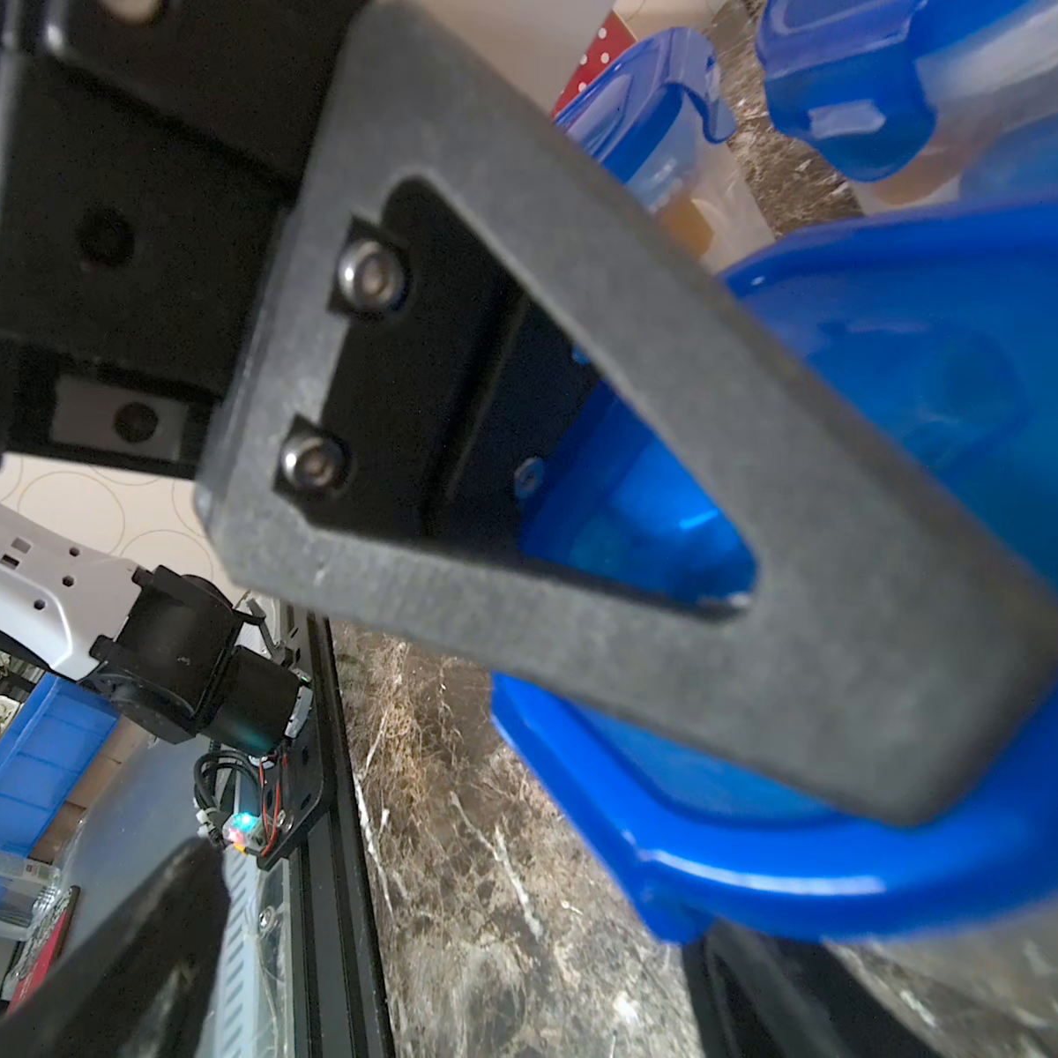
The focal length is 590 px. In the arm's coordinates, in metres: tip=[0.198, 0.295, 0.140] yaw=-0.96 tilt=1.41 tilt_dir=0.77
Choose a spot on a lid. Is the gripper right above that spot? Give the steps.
Lid: pixel (622, 115)
Going straight down, the gripper lands at: (810, 1036)
Offset right in the image ≈ 0.088 m (as if seen from straight overhead; perspective puts the point's pixel left of the landing spot)
Offset up in the image ≈ 0.168 m
Image right, in the arm's axes = (cos(yaw), sin(yaw)) = (cos(-0.96), sin(-0.96)) = (0.574, -0.819)
Image up, in the arm's axes = (-sin(yaw), cos(yaw)) = (0.819, 0.574)
Move = offset right × image right + offset up × image up = 0.088 × (0.574, -0.819) + 0.168 × (0.819, 0.574) = (0.188, 0.024) m
Goal = tip + move = (0.198, 0.295) + (0.188, 0.024) = (0.386, 0.319) m
Length of the move = √(0.188² + 0.024²) = 0.190 m
Lined up (within 0.02 m)? 0.190 ≥ 0.02, so no
